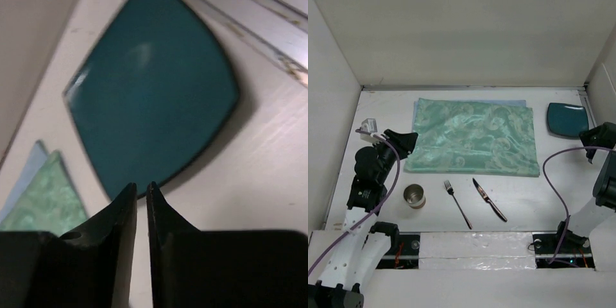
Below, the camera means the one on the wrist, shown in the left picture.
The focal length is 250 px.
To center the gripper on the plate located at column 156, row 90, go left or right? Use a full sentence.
The plate located at column 156, row 90 lies to the gripper's right.

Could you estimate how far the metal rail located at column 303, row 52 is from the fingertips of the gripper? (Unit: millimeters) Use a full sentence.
The gap between the jaw tips and the metal rail located at column 303, row 52 is about 147 mm.

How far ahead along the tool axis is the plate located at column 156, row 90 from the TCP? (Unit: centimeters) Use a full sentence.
Projected onto the approach axis, the distance from the fingertips to the plate located at column 156, row 90 comes to 11.8 cm.

